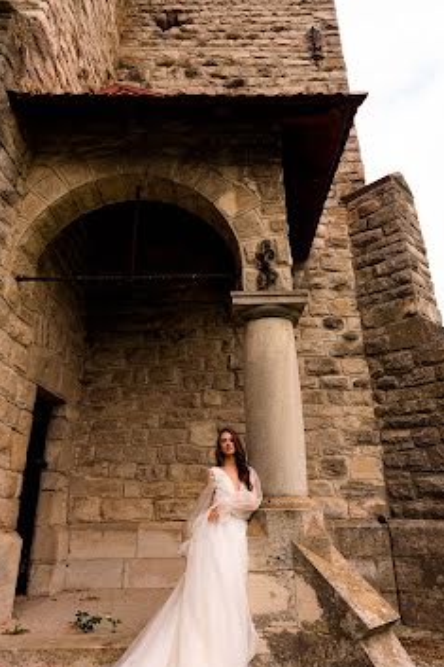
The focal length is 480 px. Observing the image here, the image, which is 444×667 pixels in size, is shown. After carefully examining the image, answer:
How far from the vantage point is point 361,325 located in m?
6.55

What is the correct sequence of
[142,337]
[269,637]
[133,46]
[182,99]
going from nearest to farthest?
[269,637] < [182,99] < [142,337] < [133,46]

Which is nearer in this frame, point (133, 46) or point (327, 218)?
point (327, 218)

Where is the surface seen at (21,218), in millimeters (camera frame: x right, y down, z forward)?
(-1857, -1085, 4431)

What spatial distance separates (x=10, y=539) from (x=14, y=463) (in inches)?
24.4

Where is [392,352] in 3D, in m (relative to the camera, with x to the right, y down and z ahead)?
(2.17, 0.22, 6.22)

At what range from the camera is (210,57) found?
834 centimetres

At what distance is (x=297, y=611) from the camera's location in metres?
3.48

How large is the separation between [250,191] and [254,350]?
152cm

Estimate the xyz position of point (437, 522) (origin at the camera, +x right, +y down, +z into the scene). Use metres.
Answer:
(2.39, 2.06, 5.56)

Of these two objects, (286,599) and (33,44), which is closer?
(286,599)

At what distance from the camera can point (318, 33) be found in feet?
27.3

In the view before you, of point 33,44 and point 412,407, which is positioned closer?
point 33,44

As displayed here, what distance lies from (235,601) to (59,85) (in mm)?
5414

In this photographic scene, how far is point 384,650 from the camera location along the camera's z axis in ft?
10.6

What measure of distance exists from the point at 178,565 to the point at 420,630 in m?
2.70

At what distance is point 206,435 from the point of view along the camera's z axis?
6399 millimetres

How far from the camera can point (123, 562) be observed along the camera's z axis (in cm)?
600

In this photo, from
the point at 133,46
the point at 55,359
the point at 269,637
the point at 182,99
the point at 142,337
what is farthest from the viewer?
the point at 133,46

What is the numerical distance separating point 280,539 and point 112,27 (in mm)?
8499

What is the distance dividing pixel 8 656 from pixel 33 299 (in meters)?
2.89

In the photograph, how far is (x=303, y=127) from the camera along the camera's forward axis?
184 inches

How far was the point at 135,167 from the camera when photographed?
4.58 meters
